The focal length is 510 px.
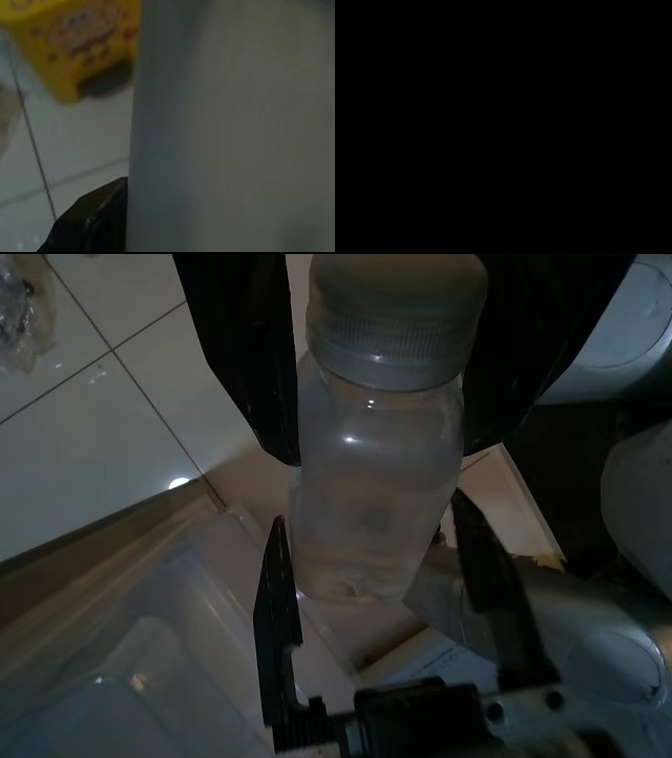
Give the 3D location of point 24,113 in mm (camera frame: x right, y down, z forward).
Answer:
(-243, -21, 934)

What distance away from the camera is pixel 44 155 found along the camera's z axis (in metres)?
0.900

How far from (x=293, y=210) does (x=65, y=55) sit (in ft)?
2.512

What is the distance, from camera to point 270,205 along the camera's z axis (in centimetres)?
8.6

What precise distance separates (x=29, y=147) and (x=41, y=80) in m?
0.127

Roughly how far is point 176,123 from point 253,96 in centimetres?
1.4

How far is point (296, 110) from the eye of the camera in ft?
0.264

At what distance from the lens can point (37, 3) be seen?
716mm

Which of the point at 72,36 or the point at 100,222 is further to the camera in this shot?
the point at 72,36

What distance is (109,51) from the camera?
2.839 feet

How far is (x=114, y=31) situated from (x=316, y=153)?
0.769 metres

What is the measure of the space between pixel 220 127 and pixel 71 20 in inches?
27.92

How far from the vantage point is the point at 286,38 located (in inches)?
3.03

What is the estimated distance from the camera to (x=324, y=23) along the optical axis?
0.075 meters

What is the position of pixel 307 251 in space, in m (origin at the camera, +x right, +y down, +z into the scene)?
(0.026, 0.023, 0.089)

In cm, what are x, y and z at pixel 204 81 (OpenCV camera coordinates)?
(0.6, -0.7, 8.3)

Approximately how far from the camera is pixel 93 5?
0.754 metres

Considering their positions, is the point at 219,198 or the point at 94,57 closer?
the point at 219,198

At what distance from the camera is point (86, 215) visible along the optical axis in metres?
0.087

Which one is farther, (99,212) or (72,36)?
(72,36)
